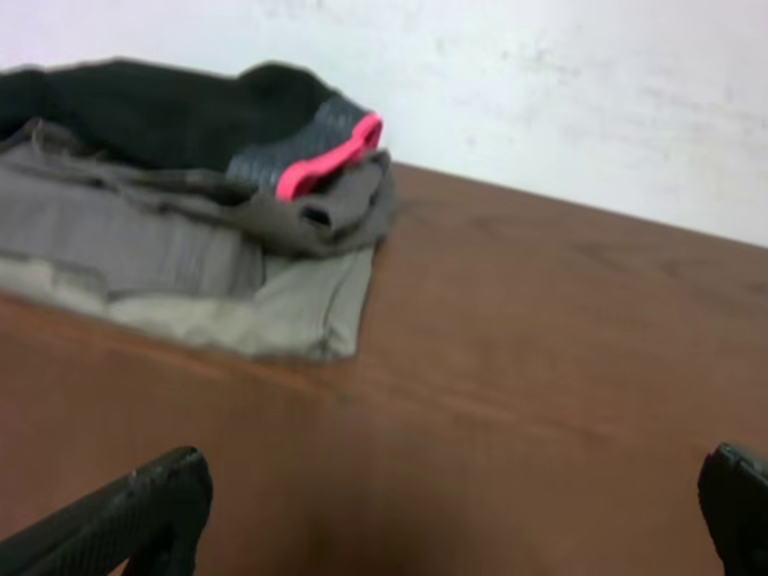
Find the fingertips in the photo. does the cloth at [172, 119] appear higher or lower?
higher
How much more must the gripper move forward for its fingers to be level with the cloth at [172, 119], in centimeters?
30
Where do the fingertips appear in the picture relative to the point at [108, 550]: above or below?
above
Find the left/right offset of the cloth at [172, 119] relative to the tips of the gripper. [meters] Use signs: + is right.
-0.20
